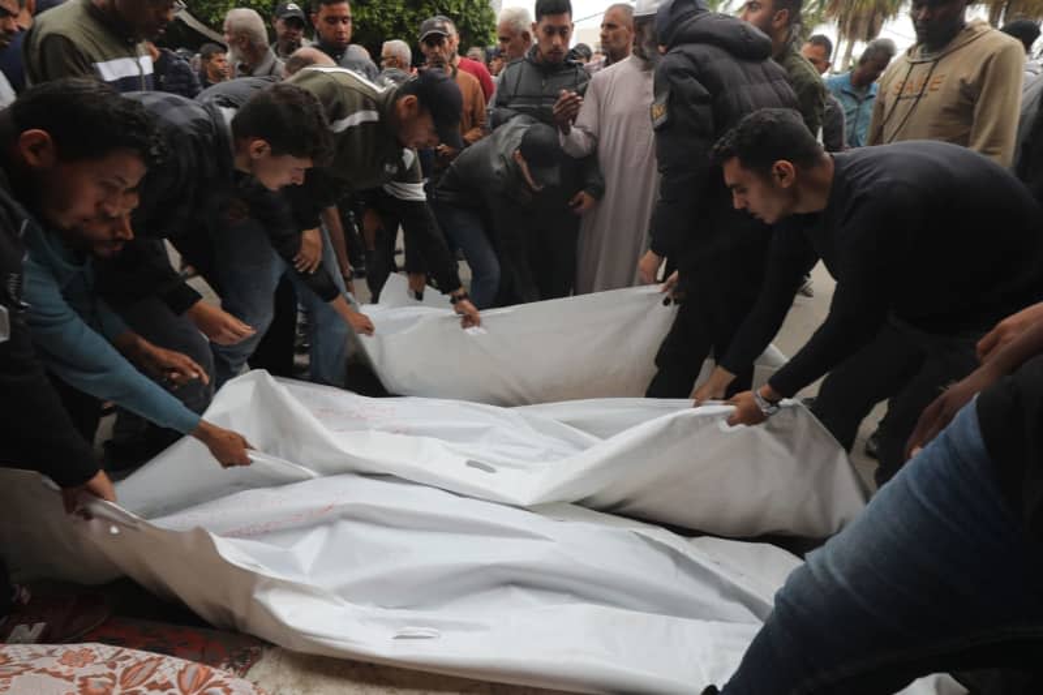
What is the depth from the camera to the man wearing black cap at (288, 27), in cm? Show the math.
Edge pixels: (282, 3), (287, 58)
Actual size across the line of sight ~ 31.0 cm
Apparent size = sqrt((287 - 282)**2 + (58 - 3)**2) = 55 px
Focal length ~ 600 px
Distance from the camera = focal length * actual size / apparent size = 600 * 31.0 / 55 = 338.2 cm
